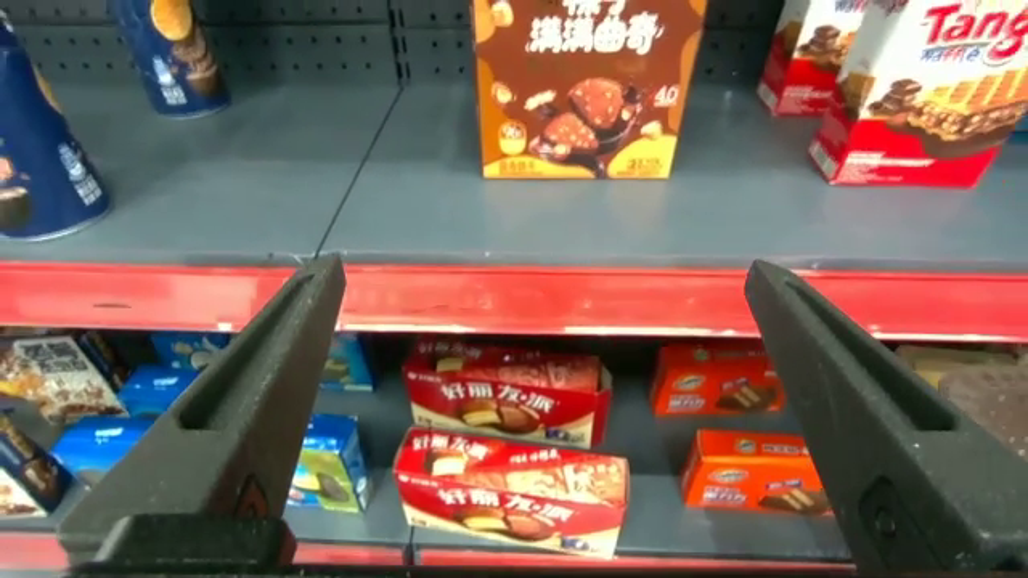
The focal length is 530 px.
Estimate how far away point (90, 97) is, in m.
0.533
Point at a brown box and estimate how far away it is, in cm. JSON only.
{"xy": [583, 63], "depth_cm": 33.1}
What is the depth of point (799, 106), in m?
0.466
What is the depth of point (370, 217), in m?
0.354
